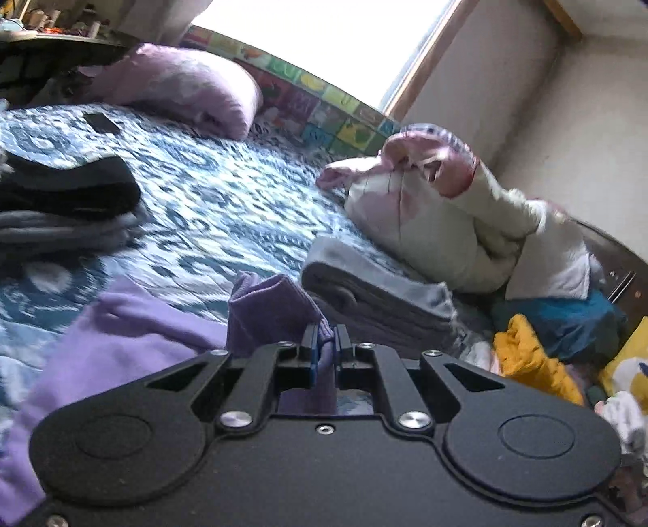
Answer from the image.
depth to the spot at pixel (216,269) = 39 cm
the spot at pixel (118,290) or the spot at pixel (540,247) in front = The spot at pixel (118,290)
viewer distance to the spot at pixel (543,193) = 128 cm
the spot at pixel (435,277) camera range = 83 cm
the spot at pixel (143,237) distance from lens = 36 cm
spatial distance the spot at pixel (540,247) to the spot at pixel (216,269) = 90 cm
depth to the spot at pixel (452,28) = 122 cm
